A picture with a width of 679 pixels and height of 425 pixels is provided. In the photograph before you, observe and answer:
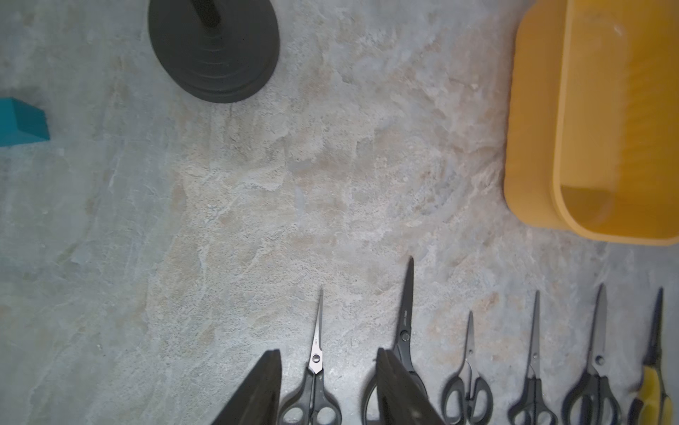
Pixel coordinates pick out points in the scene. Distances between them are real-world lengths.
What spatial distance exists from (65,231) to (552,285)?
0.490 meters

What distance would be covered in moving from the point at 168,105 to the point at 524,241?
38.6 cm

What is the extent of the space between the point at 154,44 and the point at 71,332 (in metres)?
0.246

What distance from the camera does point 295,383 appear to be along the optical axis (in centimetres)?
23.3

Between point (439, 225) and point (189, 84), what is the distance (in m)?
0.268

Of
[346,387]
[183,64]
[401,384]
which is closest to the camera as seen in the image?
[401,384]

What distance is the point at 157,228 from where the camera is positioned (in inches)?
8.50

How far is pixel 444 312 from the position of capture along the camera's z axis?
0.828 feet

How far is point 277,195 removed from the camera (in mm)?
229

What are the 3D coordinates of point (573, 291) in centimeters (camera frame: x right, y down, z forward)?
(27.5, 7.9, 27.2)

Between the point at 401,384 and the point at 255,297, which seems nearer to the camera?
the point at 401,384

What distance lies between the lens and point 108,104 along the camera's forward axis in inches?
8.25

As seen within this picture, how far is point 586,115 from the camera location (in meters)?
0.264

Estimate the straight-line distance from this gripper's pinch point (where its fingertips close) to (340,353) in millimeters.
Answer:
163

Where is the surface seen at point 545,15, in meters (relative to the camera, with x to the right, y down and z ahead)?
(0.194, -0.174, 0.218)

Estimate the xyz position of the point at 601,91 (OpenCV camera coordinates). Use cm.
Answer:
(30.0, -13.3, 26.6)

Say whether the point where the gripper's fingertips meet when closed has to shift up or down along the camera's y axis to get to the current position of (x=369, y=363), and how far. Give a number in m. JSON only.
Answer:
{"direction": "down", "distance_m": 0.089}

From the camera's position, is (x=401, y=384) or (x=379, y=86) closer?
(x=401, y=384)

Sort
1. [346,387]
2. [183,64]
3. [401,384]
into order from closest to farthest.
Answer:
[401,384] → [183,64] → [346,387]

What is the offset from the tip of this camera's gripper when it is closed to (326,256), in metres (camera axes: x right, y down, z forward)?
(-0.007, -0.014, 0.141)

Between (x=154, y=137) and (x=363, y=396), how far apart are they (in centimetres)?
30.7

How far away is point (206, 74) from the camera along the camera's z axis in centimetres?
20.6

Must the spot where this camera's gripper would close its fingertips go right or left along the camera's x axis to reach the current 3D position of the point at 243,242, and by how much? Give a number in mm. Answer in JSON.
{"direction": "left", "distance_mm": 86}

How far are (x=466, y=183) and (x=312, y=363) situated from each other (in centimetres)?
23.5

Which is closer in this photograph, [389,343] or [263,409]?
[263,409]

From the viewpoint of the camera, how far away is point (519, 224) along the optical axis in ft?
0.864

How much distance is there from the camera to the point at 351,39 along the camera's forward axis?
236 millimetres
